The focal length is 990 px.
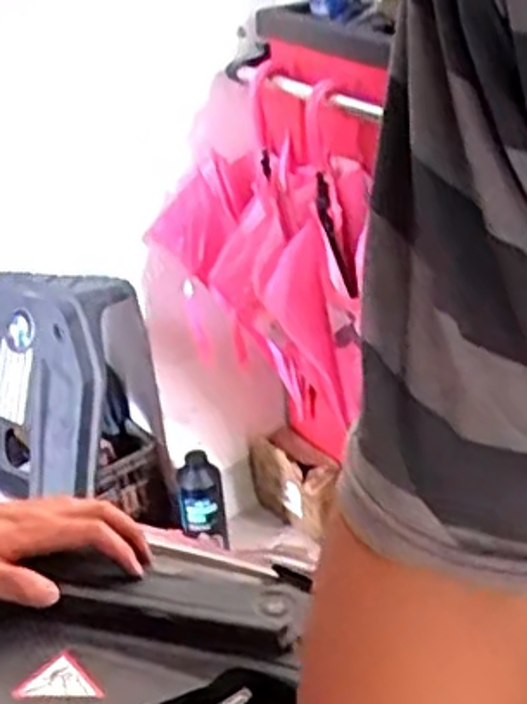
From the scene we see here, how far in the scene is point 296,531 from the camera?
2.202 m

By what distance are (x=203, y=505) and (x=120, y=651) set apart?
1.344m

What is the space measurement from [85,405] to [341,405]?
20.32 inches

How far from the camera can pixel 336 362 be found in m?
1.668

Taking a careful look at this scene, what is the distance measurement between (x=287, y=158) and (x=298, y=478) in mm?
679

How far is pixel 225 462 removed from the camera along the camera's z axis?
2168 mm

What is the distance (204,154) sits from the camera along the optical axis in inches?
74.75

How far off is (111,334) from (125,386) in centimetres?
18.2

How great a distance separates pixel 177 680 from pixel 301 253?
3.219 ft

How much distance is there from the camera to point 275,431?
2188mm

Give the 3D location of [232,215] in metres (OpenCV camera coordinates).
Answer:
(-0.057, -0.254, 1.904)

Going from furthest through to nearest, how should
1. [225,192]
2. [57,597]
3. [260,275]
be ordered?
[225,192] → [260,275] → [57,597]

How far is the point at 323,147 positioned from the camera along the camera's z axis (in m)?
1.615

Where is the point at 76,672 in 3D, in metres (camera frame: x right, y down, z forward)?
(-0.124, 0.213, 0.655)

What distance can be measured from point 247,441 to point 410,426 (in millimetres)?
1881

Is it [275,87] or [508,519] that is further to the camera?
[275,87]

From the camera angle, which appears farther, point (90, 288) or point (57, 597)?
point (90, 288)

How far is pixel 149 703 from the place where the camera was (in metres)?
0.635

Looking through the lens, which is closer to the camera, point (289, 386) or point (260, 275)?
point (260, 275)

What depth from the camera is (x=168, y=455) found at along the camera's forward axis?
84.81 inches

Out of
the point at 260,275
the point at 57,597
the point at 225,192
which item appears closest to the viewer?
the point at 57,597

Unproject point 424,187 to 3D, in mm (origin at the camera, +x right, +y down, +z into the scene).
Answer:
(46, -47, 286)

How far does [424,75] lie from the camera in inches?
11.09
